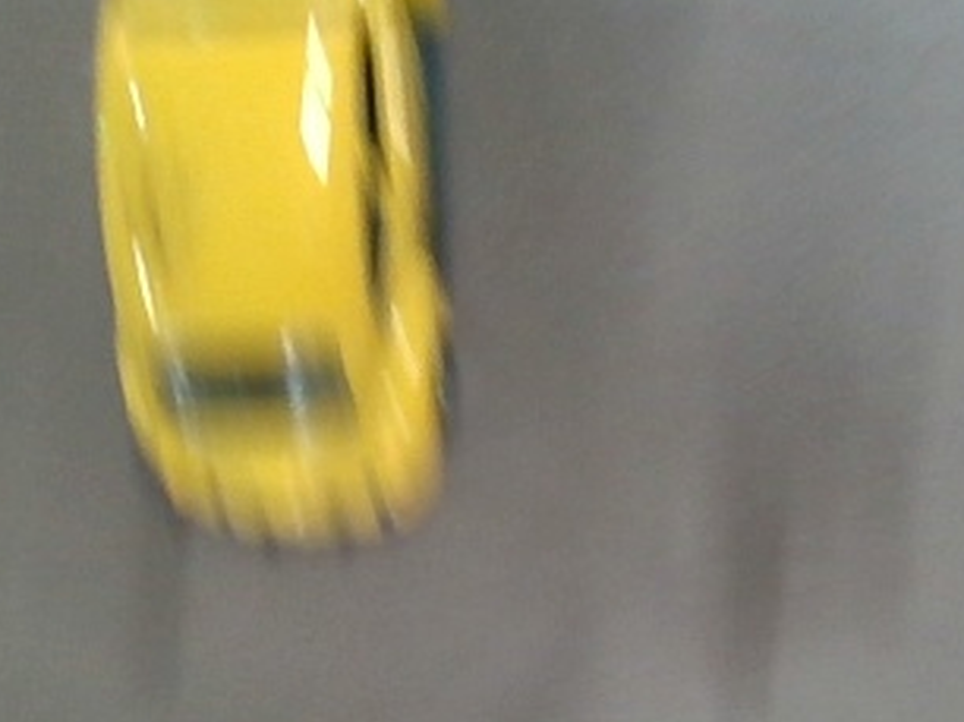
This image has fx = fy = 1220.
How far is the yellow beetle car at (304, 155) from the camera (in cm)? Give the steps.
Physical size ≈ 4.3 cm
Edges: (100, 159), (431, 153)
Size in the image = √((431 - 100)² + (159 - 153)²) = 331 px
Depth = focal length · physical size / size in the image = 1220 · 4.3 / 331 = 15.8 cm
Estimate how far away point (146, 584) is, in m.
0.194
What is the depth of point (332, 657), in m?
0.194
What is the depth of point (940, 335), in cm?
18.7
